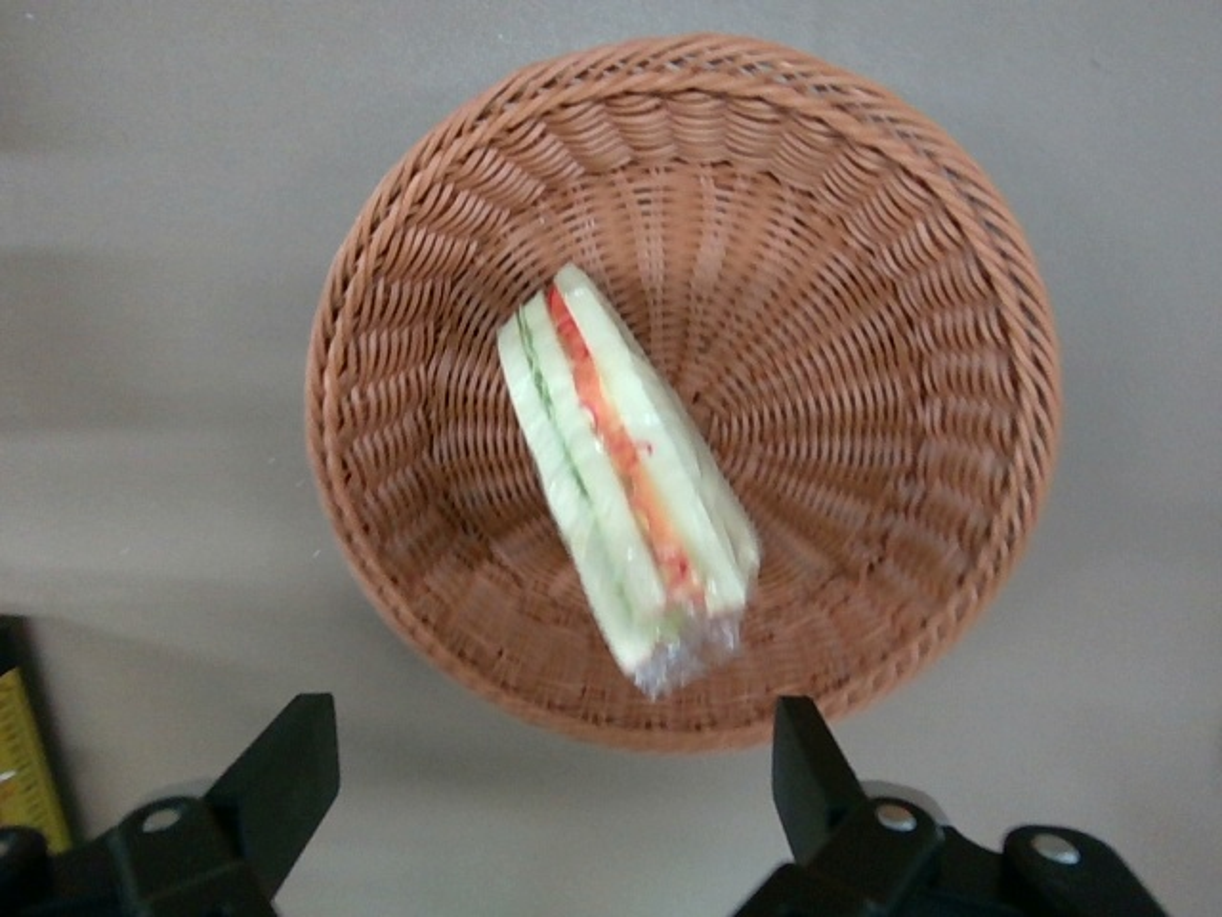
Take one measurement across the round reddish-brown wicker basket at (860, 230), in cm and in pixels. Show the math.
Real size: about 28.6 cm
Edge pixels: (322, 498), (1043, 288)
Size in pixels = sqrt((1043 - 322)^2 + (498 - 288)^2) = 751 px
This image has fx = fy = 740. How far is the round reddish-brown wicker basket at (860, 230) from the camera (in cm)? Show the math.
Depth = focal length * real size / size in pixels = 740 * 28.6 / 751 = 28.2 cm
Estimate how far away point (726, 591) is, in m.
0.23
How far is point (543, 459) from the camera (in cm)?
27.2
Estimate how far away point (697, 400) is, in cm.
32.7
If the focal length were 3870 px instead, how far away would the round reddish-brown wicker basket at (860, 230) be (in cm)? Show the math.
Depth = focal length * real size / size in pixels = 3870 * 28.6 / 751 = 147.4 cm
